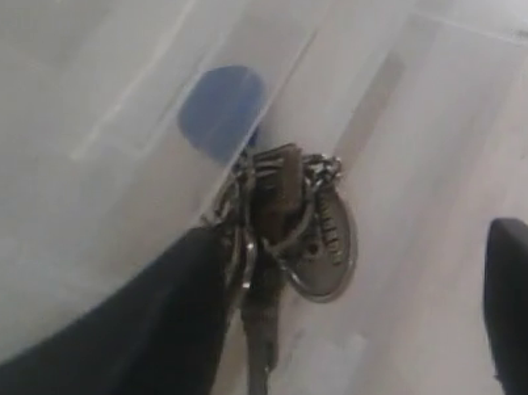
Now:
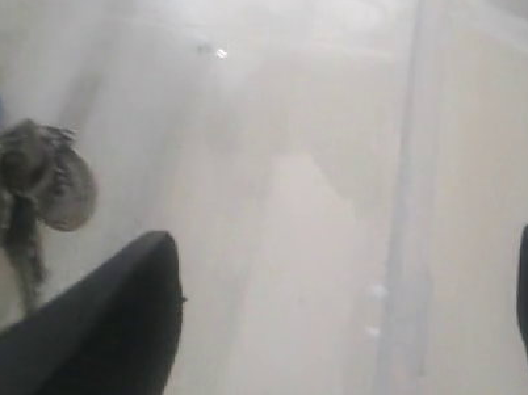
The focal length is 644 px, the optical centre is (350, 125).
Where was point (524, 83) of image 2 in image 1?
out of view
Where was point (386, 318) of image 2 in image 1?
out of view
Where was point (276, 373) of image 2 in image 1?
out of view
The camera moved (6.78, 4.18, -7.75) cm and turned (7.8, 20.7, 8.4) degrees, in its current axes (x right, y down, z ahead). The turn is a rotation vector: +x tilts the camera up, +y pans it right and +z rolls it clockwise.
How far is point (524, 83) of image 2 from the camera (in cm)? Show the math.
Same point in image 1: out of view, so can't triangulate
Depth ≈ 35.3 cm
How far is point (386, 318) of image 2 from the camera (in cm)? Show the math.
Same point in image 1: out of view, so can't triangulate
Depth ≈ 29.5 cm
